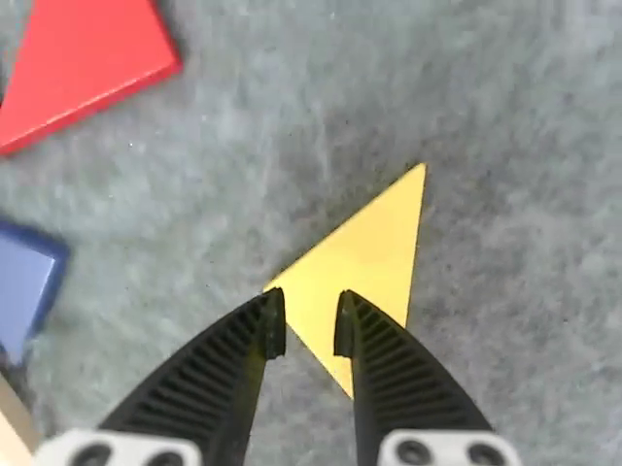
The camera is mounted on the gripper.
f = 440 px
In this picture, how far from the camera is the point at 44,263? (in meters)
About 0.154m from the camera.
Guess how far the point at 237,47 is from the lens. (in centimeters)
The depth is 15.0cm.
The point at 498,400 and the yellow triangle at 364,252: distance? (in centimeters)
About 7.4cm apart.
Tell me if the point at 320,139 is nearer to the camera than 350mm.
yes
